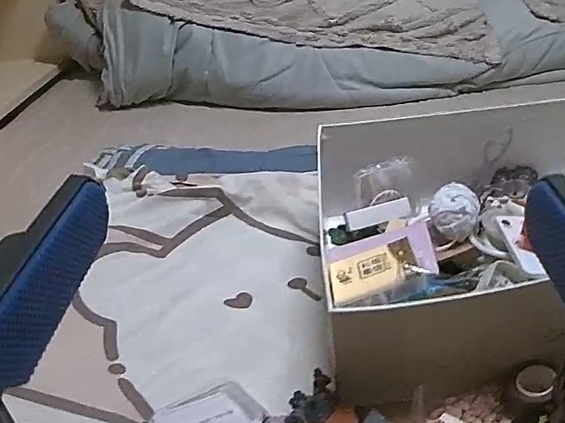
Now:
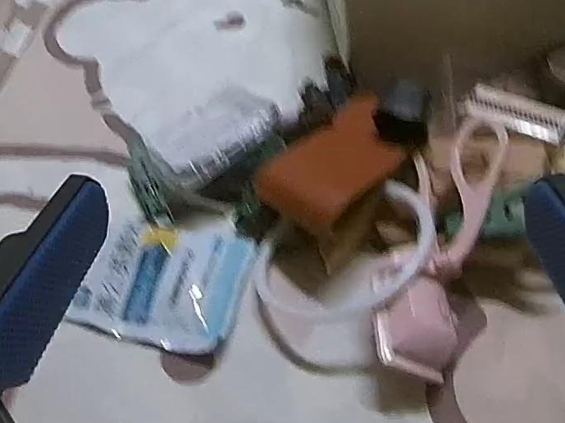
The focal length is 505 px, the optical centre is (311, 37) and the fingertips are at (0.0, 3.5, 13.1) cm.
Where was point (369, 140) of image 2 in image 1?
out of view
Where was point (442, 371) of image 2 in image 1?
out of view
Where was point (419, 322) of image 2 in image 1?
out of view
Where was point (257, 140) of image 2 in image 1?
out of view
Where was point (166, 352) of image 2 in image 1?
out of view
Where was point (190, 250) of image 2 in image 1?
out of view
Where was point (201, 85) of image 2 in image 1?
[206, 365]
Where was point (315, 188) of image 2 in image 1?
out of view
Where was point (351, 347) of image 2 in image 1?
out of view
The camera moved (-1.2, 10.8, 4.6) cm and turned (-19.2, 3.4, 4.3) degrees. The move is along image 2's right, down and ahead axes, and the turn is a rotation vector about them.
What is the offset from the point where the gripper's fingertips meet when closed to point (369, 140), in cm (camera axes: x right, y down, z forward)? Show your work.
Same point in image 1: out of view, so can't triangulate
Depth by eye ≈ 24.5 cm
Right of the camera = (x − centre x) × depth / focal length = (369 − 311) × 24.5 / 505 = 2.8 cm
Down from the camera = (y − centre y) × depth / focal length = (140 − 37) × 24.5 / 505 = 5.0 cm
From the fingertips = (right, down, depth) − fingertips = (2.8, 5.0, 24.5) − (0.0, 3.5, 13.1) = (2.8, 1.5, 11.4) cm
Between the fingers? no
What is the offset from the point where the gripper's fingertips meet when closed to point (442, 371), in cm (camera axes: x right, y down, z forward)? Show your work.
Same point in image 1: out of view, so can't triangulate
Depth by eye ≈ 16.9 cm
Right of the camera ≈ 5.4 cm
Down from the camera ≈ 13.8 cm
From the fingertips = (right, down, depth) − fingertips = (5.4, 13.8, 16.9) − (0.0, 3.5, 13.1) = (5.4, 10.3, 3.8) cm
Between the fingers? no
